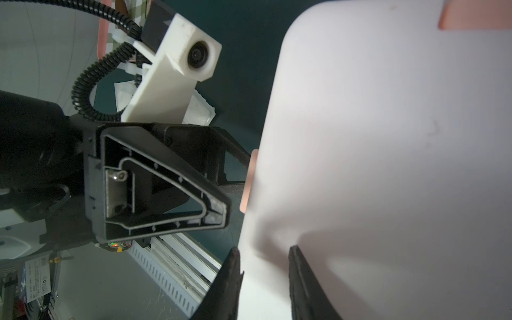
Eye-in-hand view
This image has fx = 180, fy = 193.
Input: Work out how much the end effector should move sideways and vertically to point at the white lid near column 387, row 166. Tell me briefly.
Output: 51 millimetres to the right and 52 millimetres up.
